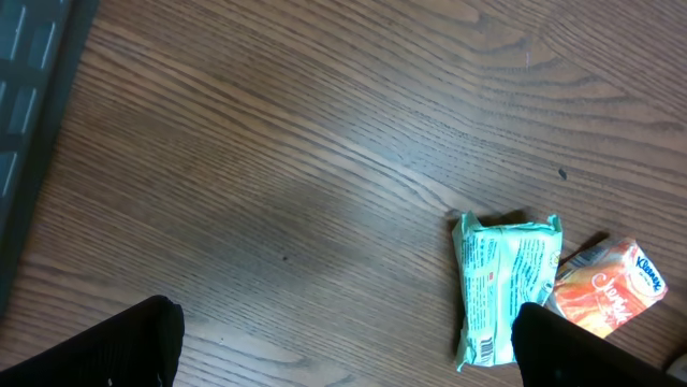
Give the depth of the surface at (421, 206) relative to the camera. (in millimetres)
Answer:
Around 260 millimetres.
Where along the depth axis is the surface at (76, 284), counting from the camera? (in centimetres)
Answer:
The camera is 24.5 centimetres from the surface at (76, 284).
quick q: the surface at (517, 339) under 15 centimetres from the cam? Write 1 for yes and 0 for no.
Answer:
1
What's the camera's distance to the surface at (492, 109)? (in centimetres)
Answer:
25.6 centimetres from the camera.
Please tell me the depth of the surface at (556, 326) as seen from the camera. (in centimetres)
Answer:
The depth is 7.8 centimetres.
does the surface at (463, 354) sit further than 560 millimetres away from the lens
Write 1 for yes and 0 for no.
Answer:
0
